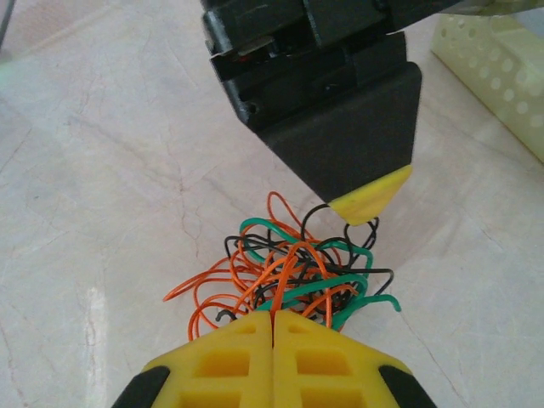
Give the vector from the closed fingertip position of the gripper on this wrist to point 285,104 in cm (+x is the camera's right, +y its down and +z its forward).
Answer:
(0.4, -6.9, 2.0)

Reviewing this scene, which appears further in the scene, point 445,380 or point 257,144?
point 257,144

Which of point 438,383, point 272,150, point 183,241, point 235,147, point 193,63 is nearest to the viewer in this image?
point 272,150

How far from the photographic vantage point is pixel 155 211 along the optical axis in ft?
0.71

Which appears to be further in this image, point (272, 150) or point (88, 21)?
point (88, 21)

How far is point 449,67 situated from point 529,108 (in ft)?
0.29

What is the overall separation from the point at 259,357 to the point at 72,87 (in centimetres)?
30.8

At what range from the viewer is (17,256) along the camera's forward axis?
7.86 inches

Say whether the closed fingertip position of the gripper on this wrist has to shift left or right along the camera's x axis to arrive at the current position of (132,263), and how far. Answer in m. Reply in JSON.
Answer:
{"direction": "left", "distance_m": 0.082}

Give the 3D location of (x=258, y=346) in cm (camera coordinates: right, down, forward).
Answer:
(-0.2, 3.0, 7.1)

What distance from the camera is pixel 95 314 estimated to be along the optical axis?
18.1 centimetres

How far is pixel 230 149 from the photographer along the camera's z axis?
0.25 meters

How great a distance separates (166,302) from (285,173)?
114 mm

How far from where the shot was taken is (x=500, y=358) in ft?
0.55

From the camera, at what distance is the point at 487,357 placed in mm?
169

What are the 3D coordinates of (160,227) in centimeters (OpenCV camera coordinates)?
(-6.8, 1.4, 21.1)

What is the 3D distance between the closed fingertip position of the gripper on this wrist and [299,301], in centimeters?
7.4

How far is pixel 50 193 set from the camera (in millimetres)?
225

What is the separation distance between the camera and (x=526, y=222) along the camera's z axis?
21.3cm

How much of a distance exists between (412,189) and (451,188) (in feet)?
0.09

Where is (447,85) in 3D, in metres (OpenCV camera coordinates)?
(0.157, -0.105, 0.290)

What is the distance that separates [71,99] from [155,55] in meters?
0.09

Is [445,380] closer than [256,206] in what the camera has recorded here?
Yes

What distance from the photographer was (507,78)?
0.25 metres

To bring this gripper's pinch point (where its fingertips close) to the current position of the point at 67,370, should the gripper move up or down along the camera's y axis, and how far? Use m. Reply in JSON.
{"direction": "down", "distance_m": 0.047}

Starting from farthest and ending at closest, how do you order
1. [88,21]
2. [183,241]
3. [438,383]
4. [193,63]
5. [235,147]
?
[88,21]
[193,63]
[235,147]
[183,241]
[438,383]

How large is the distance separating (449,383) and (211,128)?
0.22 m
